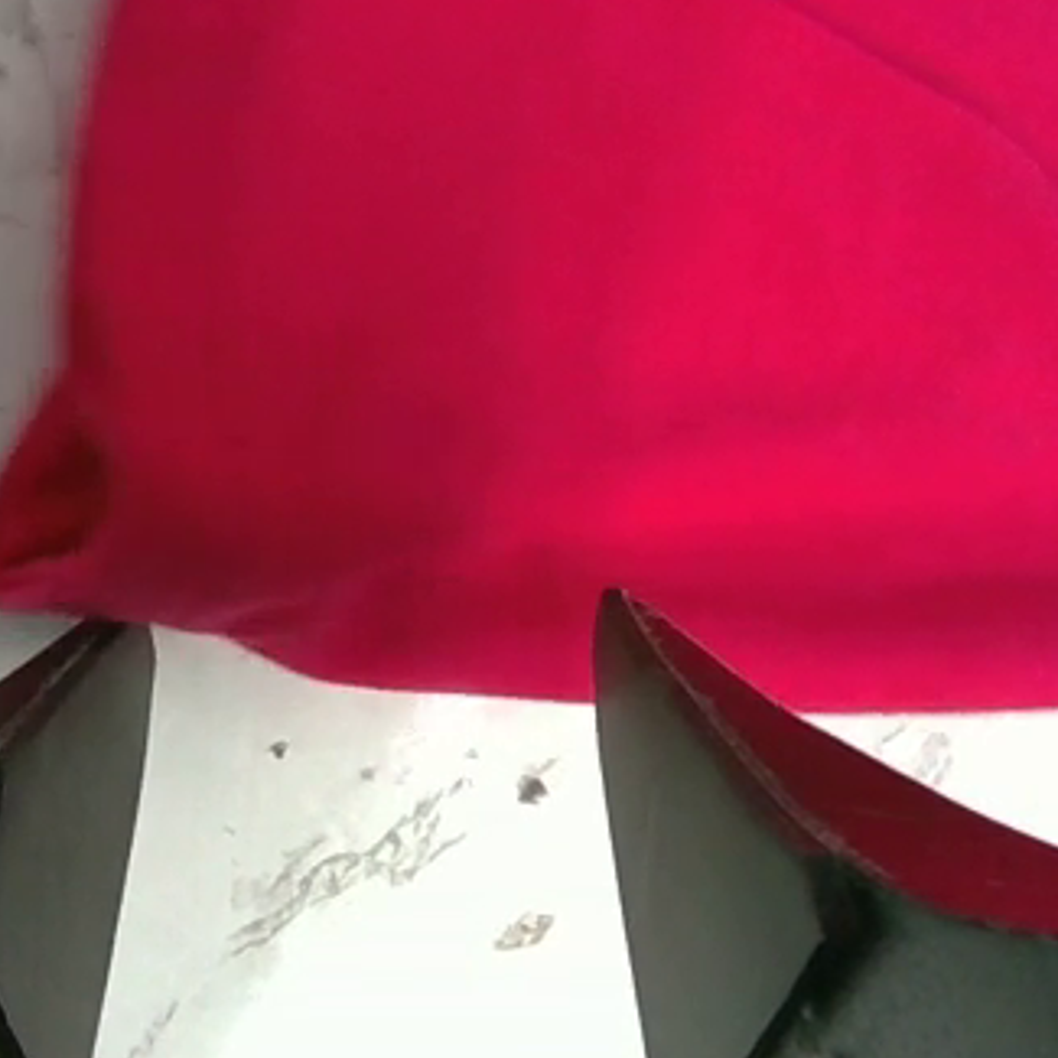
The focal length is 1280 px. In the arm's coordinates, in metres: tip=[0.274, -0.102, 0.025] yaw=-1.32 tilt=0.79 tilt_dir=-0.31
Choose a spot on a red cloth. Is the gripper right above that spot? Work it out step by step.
Red cloth: pixel (776, 164)
Where the gripper would land: (322, 608)
Error right in the image ≈ 0.069 m
Error up in the image ≈ 0.053 m
Image right, in the arm's axes = (cos(yaw), sin(yaw)) = (cos(-1.32), sin(-1.32)) = (0.248, -0.969)
Image up, in the arm's axes = (-sin(yaw), cos(yaw)) = (0.969, 0.248)
Move = error right × image right + error up × image up = 0.069 × (0.248, -0.969) + 0.053 × (0.969, 0.248) = (0.068, -0.054) m
Goal = tip + move = (0.274, -0.102) + (0.068, -0.054) = (0.342, -0.156) m
Length of the move = √(0.068² + (-0.054)²) = 0.087 m
Lined up (within 0.02 m)? 0.087 ≥ 0.02, so no
